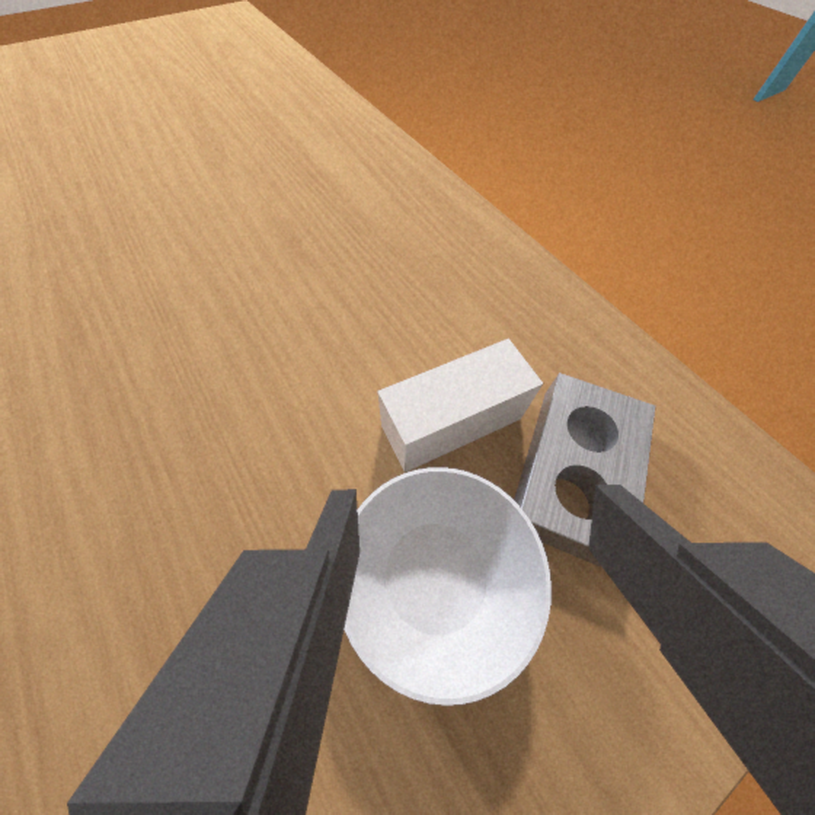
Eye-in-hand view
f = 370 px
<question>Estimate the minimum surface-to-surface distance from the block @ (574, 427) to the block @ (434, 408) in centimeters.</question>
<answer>about 0.9 cm</answer>
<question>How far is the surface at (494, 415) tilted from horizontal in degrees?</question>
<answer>about 90°</answer>
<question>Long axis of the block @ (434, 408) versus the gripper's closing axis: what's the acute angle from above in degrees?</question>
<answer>about 25°</answer>
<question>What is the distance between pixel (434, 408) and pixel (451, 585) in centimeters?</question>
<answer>about 8.4 cm</answer>
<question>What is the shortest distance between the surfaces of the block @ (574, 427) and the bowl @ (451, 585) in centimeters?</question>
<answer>about 0.3 cm</answer>
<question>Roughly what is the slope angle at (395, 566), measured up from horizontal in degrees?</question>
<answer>about 1°</answer>
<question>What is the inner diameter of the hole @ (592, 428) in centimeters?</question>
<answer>about 2.6 cm</answer>
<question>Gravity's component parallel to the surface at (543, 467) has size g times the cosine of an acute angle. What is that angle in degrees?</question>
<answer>about 90°</answer>
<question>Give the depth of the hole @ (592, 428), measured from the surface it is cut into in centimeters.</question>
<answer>about 1.7 cm</answer>
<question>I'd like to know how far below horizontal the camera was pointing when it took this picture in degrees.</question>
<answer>about 62°</answer>
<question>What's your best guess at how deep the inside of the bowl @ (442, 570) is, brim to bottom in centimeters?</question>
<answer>about 3.3 cm</answer>
